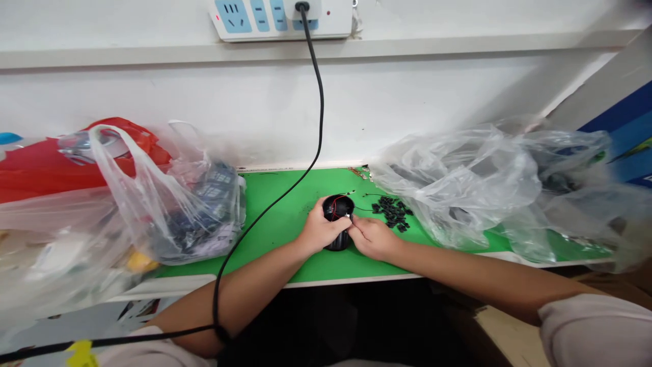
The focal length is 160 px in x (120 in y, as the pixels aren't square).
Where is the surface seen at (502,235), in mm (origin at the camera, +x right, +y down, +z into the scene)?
(341, 135, 316)

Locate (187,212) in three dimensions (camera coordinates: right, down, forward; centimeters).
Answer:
(-21.0, 5.7, 23.7)

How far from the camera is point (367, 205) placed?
1.302 feet

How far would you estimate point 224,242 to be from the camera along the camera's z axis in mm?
296

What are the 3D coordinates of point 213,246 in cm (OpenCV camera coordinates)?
(-20.4, 14.7, 28.2)

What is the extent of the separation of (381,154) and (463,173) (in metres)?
0.243

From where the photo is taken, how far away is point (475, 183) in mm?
273

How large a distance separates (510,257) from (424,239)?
15.3 centimetres

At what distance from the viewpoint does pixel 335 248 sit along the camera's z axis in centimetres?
30.5

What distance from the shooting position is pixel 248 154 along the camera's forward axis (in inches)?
18.16

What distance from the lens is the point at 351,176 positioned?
47.9 cm

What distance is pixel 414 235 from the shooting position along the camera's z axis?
13.28 inches

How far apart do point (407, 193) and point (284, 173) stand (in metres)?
0.343

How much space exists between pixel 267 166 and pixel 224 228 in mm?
268

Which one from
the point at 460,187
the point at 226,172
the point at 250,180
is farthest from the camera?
the point at 250,180

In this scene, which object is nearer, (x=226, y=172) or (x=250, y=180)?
(x=226, y=172)

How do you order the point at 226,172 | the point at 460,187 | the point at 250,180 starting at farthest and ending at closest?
the point at 250,180 > the point at 226,172 > the point at 460,187

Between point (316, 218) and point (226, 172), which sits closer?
point (316, 218)

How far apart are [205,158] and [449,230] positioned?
508 mm

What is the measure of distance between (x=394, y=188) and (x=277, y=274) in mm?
272

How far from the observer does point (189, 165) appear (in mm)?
308

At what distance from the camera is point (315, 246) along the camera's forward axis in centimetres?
26.8
